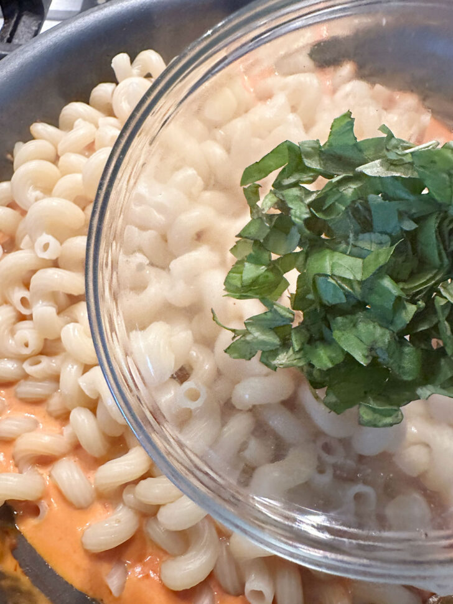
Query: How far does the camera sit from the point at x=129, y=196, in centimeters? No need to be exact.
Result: Approximately 35 centimeters.
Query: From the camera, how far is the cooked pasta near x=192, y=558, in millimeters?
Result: It's about 325 millimeters away.
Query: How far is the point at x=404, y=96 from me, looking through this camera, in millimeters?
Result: The depth is 381 millimeters.
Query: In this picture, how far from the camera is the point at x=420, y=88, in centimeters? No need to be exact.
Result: Approximately 39 centimeters.
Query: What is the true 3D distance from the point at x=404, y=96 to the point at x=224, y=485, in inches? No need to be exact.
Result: I get 7 inches.
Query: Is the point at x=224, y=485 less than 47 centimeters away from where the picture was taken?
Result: yes
